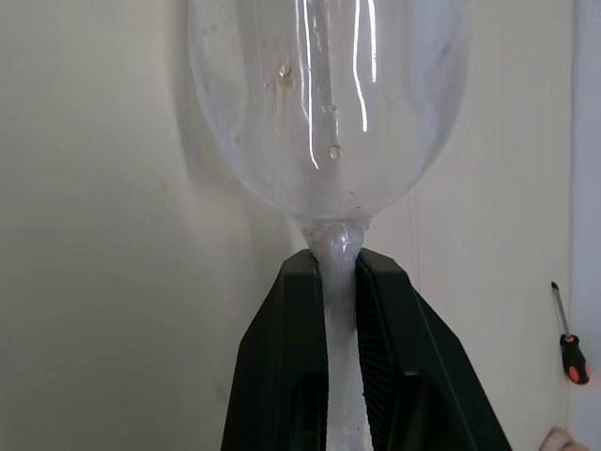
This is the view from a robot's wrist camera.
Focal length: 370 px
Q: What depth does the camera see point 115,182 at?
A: about 9.3 cm
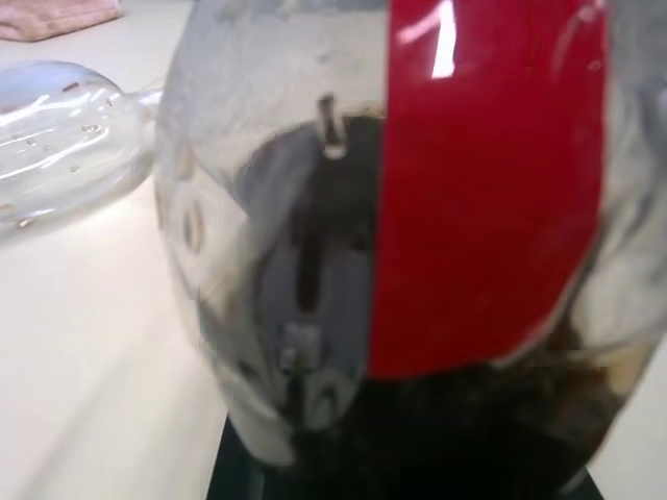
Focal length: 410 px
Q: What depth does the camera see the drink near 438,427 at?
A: about 6.8 cm
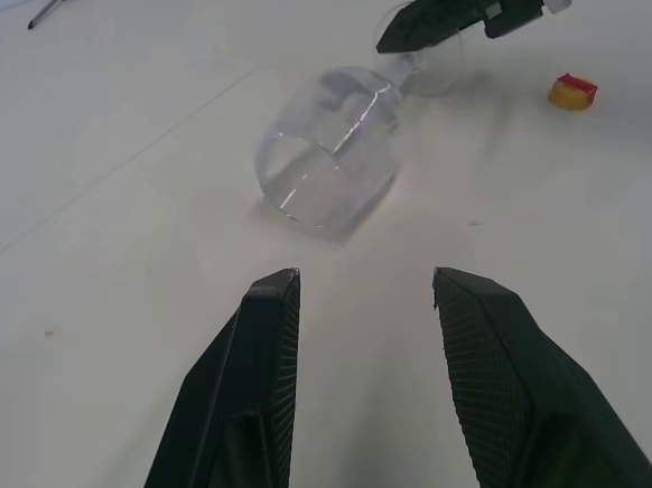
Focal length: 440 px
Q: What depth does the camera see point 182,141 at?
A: about 30.5 cm
